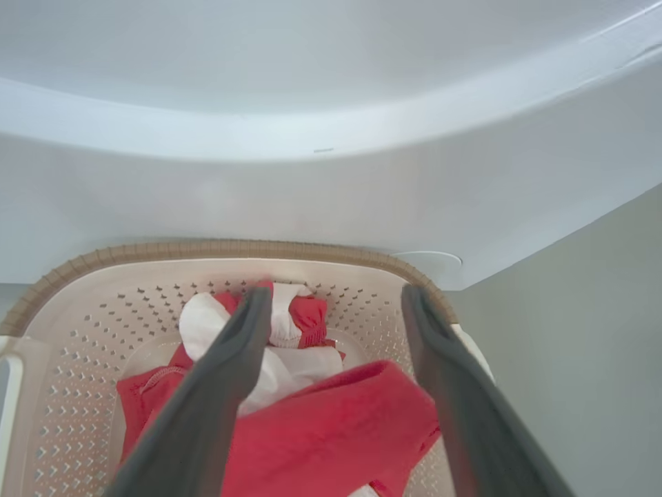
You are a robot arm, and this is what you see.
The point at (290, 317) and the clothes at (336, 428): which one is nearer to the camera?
clothes at (336, 428)

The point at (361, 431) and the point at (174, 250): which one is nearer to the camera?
point at (361, 431)

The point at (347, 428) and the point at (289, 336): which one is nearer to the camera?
point at (347, 428)

